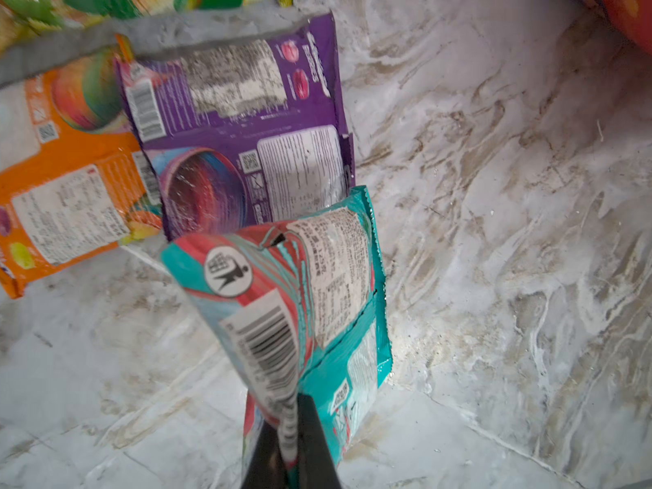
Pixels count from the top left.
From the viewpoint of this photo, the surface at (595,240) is 26.7 cm away.
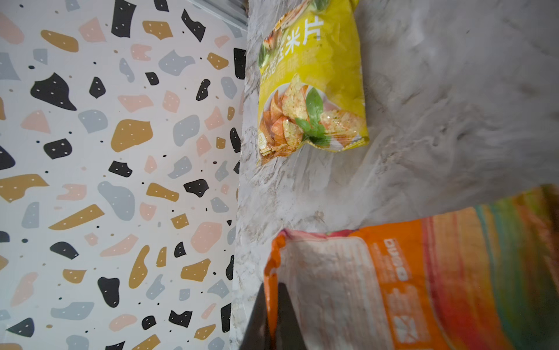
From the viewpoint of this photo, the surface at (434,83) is 12.0 cm away.
